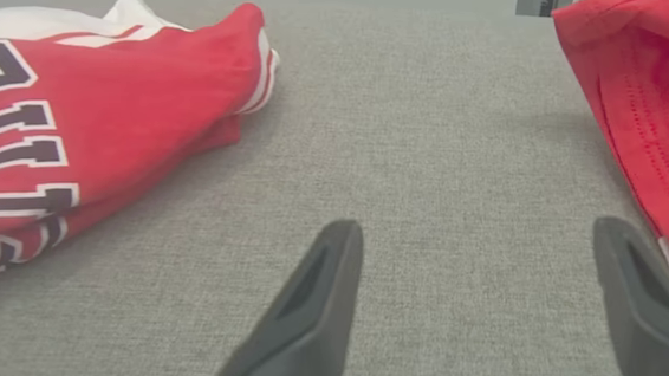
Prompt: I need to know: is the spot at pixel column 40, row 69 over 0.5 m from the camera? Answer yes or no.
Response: no

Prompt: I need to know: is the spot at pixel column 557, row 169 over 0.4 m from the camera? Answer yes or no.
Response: no

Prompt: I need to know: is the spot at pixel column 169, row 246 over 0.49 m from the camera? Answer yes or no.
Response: no

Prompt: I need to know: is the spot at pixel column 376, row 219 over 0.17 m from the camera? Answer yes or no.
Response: yes

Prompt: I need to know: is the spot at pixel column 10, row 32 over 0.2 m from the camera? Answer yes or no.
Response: yes

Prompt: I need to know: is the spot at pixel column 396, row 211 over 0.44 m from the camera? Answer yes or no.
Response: no

